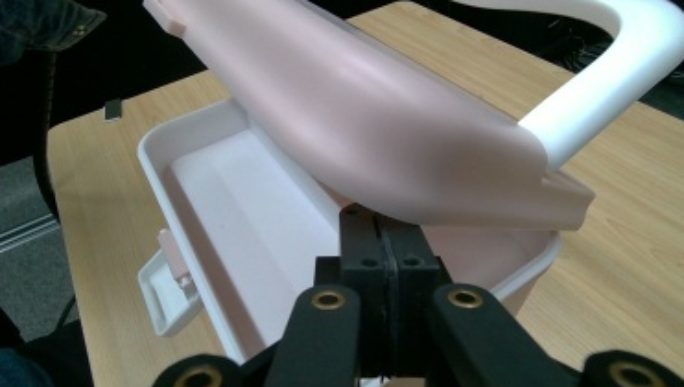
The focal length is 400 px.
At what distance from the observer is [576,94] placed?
0.123 meters

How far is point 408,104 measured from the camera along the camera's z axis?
81 mm

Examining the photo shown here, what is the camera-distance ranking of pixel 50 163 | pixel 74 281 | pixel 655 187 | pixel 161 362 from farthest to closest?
pixel 50 163 > pixel 655 187 > pixel 74 281 > pixel 161 362

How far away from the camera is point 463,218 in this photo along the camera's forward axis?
0.332 feet

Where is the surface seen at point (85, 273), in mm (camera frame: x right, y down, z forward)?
(-225, 71, 347)

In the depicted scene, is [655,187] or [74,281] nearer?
[74,281]

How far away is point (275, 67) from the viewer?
0.332 feet

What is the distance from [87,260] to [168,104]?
0.246 metres

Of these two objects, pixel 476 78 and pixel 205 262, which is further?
pixel 476 78

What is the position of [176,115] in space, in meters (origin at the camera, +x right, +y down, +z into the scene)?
(-0.210, -0.099, 0.508)

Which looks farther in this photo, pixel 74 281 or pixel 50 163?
pixel 50 163

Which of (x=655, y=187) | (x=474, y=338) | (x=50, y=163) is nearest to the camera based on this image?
(x=474, y=338)

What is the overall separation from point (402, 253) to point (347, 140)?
0.087 feet

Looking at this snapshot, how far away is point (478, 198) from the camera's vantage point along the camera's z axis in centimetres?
9.9

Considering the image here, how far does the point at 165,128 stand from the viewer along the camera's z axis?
10.43 inches

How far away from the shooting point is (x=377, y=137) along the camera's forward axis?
0.084 metres

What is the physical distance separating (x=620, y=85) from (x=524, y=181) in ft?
0.156

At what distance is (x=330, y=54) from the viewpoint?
87 mm

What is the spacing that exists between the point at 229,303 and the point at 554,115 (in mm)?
162

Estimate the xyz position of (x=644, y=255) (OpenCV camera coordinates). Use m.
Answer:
(0.246, 0.050, 0.323)

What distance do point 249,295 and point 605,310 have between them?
0.260m

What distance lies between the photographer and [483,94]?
495 mm

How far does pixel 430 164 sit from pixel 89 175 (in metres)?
0.461
